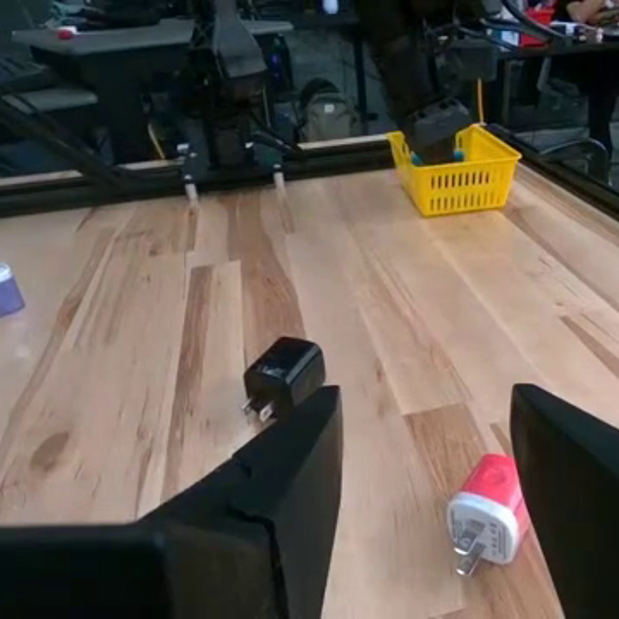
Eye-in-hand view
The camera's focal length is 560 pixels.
> Suppose the black plug located at (282, 377) leans over sideways onto the red-and-white plug located at (485, 514). Which side of the black plug located at (282, 377) should be propped, left or right, camera's view?
right
> Seen from the camera, does reaching the black plug located at (282, 377) from its left put the hand between the red-and-white plug located at (485, 514) and the black plug located at (282, 377)?
no
> To crop the black plug located at (282, 377) out of the photo while keeping the red-and-white plug located at (485, 514), which edge should you trim from: bottom or top?
top
